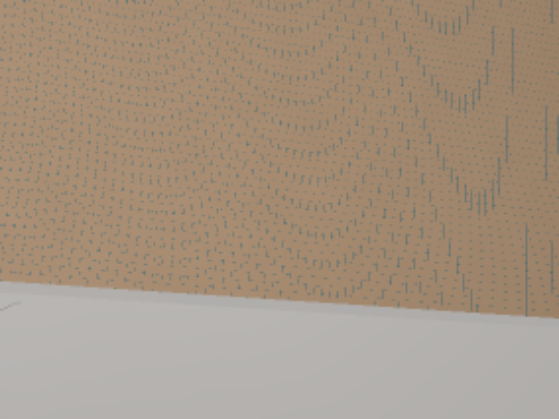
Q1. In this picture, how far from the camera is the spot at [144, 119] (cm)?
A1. 79.0 cm

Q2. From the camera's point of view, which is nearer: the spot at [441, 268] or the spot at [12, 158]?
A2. The spot at [12, 158]

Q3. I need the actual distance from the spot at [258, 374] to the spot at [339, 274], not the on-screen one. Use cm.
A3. 71.6 cm

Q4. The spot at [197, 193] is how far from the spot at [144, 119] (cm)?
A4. 10.0 cm

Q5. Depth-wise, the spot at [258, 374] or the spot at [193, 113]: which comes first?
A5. The spot at [258, 374]

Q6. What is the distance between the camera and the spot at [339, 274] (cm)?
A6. 83.5 cm

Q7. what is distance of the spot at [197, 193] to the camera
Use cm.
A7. 79.6 cm

